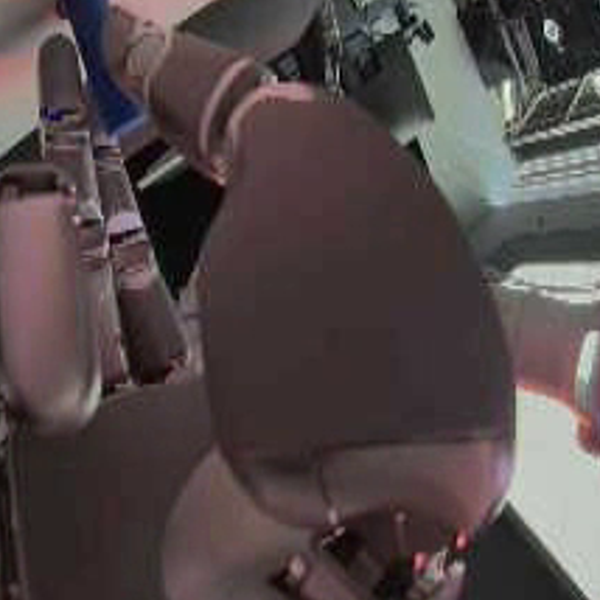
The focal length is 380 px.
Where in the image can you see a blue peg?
[93, 46]

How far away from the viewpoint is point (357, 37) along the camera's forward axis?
4.627 ft

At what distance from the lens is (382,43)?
1408 millimetres

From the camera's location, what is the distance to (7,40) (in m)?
0.084

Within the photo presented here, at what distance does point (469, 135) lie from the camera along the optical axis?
287.2 centimetres

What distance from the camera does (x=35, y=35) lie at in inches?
3.65
